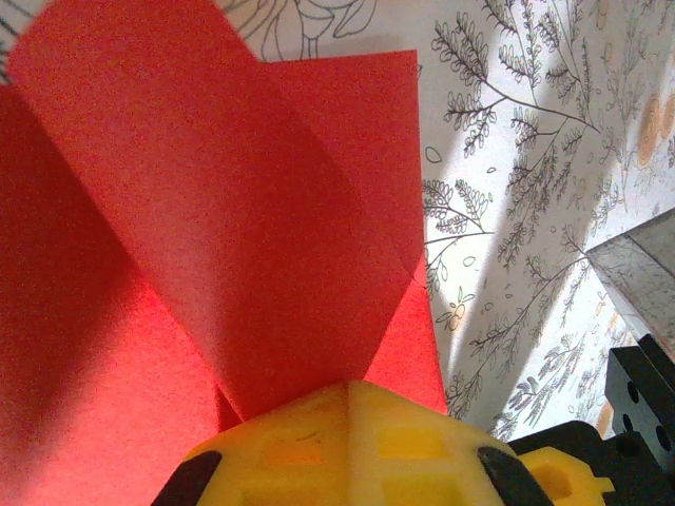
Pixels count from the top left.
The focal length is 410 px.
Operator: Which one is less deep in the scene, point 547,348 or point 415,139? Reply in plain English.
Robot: The nearer to the camera, of point 547,348 and point 415,139, is point 415,139.
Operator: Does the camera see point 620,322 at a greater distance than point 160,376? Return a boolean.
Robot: true
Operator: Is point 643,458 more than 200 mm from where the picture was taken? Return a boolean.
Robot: false
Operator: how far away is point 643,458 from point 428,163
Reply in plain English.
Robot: The Euclidean distance from point 428,163 to point 643,458 measures 100 mm.
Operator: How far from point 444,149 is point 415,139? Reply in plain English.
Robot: Measured point to point, point 415,139 and point 444,149 are 15 mm apart.
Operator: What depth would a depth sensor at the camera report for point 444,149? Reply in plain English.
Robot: The camera depth at point 444,149 is 103 mm.
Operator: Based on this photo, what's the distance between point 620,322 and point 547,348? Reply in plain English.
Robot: Point 620,322 and point 547,348 sit about 125 mm from each other.
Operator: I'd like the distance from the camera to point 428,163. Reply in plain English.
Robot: As far as I can tell, point 428,163 is 100 mm from the camera.
